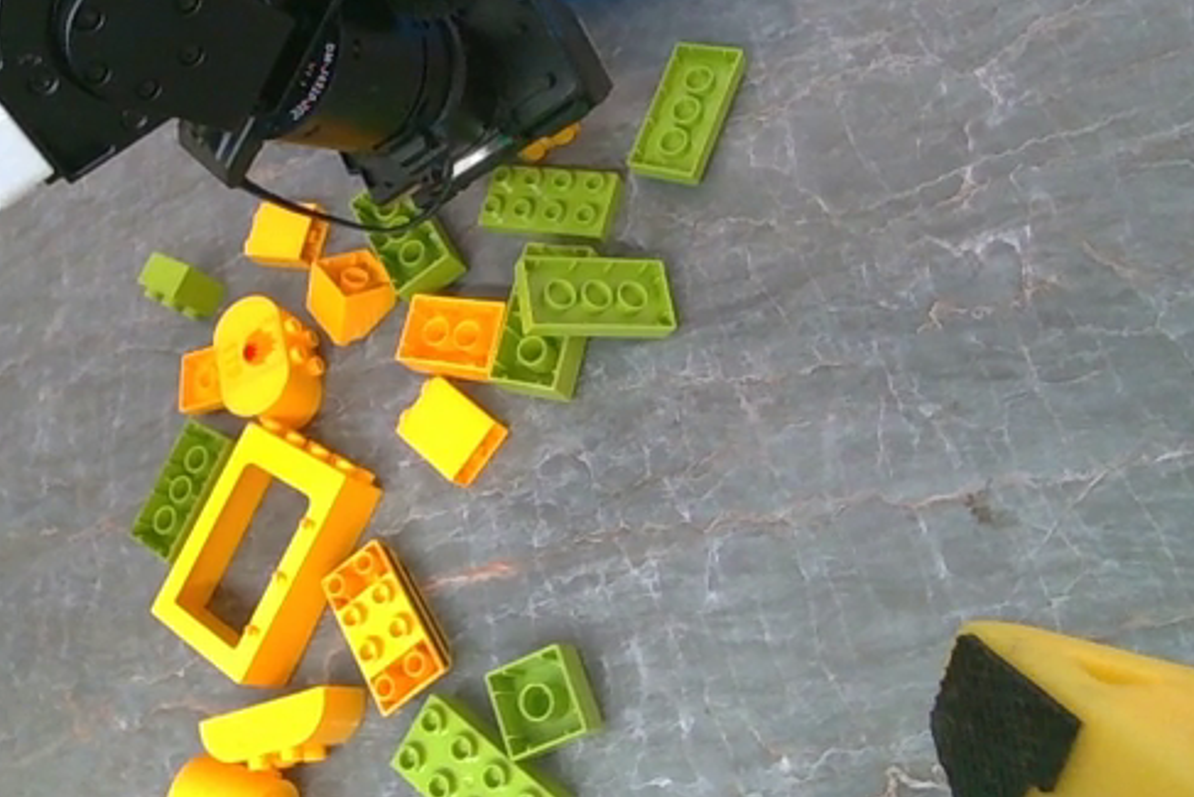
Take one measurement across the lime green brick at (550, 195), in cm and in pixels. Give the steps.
Real size ≈ 3.1 cm
Opposite edges: (548, 230), (553, 167)
Size in pixels = √((553 - 548)² + (230 - 167)²) = 63 px
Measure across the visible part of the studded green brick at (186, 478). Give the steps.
Real size ≈ 6.3 cm
Opposite edges: (150, 548), (211, 431)
Size in pixels = √((211 - 150)² + (548 - 431)²) = 132 px
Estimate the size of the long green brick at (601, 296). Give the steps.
Real size ≈ 6.4 cm
Opposite edges: (517, 294), (669, 299)
Size in pixels = √((669 - 517)² + (299 - 294)²) = 152 px
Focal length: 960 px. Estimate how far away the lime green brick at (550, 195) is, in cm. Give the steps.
Distance = focal length × real size / size in pixels = 960 × 3.1 / 63 = 47.2 cm
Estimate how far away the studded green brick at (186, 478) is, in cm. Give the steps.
Distance = focal length × real size / size in pixels = 960 × 6.3 / 132 = 45.8 cm
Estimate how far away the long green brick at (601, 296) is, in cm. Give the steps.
Distance = focal length × real size / size in pixels = 960 × 6.4 / 152 = 40.4 cm
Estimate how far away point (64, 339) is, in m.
0.578
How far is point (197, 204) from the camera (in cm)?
56.8
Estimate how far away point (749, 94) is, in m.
0.426
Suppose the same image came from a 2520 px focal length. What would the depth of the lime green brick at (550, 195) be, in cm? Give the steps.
Distance = focal length × real size / size in pixels = 2520 × 3.1 / 63 = 124.0 cm
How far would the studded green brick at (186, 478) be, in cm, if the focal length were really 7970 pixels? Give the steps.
Distance = focal length × real size / size in pixels = 7970 × 6.3 / 132 = 380.4 cm
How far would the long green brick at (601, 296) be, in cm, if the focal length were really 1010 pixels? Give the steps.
Distance = focal length × real size / size in pixels = 1010 × 6.4 / 152 = 42.5 cm
